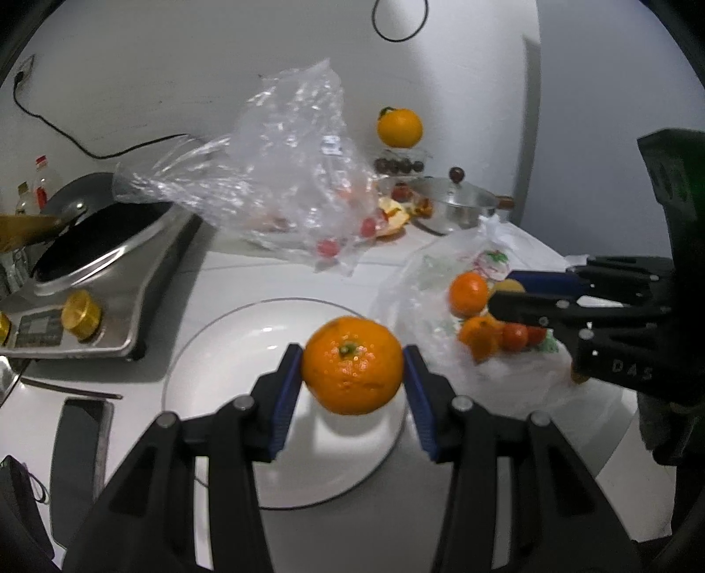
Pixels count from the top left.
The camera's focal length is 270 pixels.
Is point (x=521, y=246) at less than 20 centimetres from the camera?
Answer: no
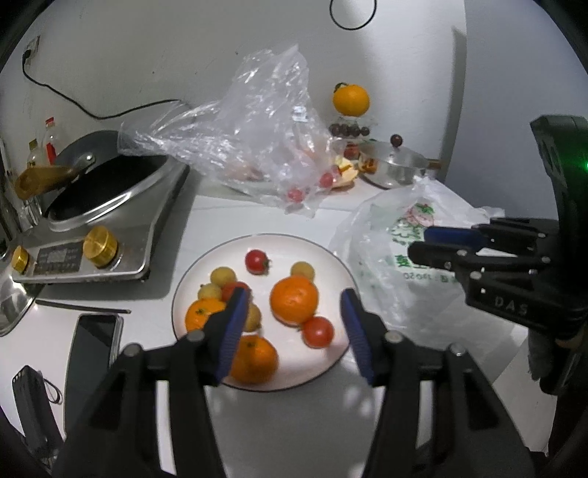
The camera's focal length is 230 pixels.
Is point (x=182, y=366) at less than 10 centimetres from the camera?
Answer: yes
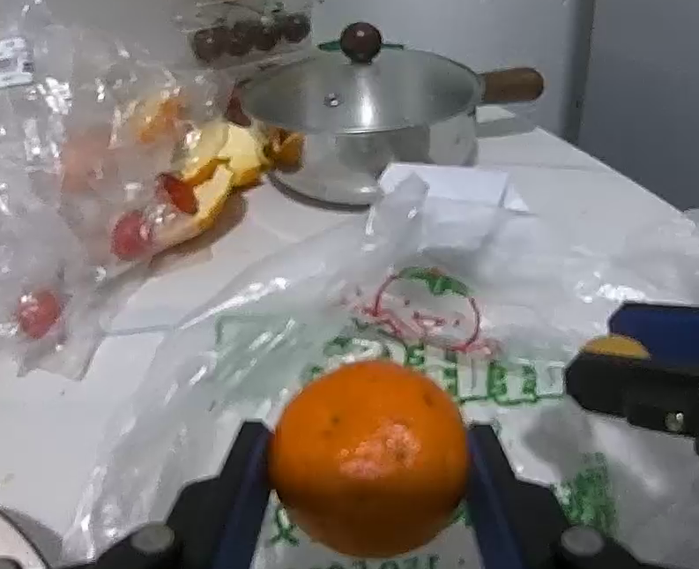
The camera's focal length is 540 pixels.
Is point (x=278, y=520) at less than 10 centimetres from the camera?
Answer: no
